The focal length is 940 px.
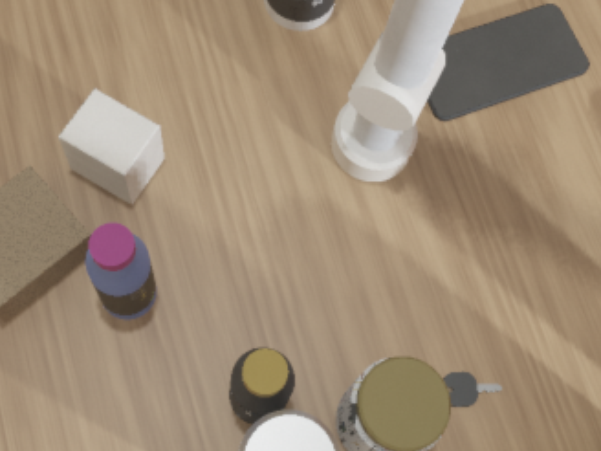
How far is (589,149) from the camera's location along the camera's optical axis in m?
0.819

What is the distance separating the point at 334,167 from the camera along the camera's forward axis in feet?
2.603

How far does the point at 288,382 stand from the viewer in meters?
0.646

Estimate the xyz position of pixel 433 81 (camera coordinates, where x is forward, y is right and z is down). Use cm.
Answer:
(67.6, 9.5, -10.4)

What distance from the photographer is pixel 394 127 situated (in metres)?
0.688

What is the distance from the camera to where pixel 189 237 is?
2.505 feet

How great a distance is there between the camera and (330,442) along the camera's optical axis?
1.977ft

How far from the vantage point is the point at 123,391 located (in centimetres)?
72.1

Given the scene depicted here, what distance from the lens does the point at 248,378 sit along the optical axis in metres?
0.622
